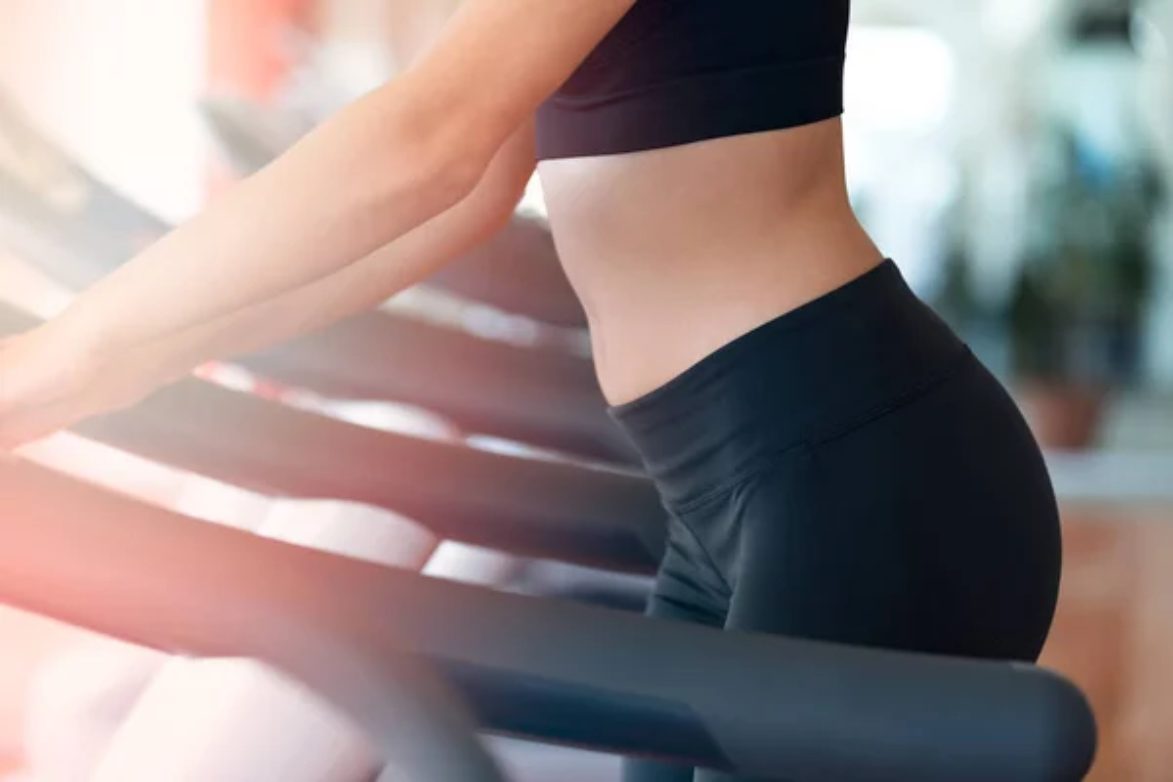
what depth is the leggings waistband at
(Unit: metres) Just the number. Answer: 1.78
